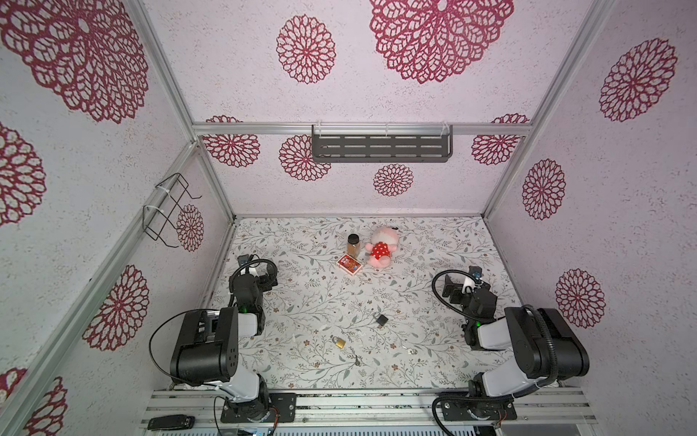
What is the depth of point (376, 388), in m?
0.789
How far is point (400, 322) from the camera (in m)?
0.916
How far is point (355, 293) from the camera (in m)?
0.986
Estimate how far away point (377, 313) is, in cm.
93.0
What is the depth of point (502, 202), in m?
1.178
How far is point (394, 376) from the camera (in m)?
0.811
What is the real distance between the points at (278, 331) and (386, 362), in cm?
36.4
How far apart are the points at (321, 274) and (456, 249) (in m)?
0.564
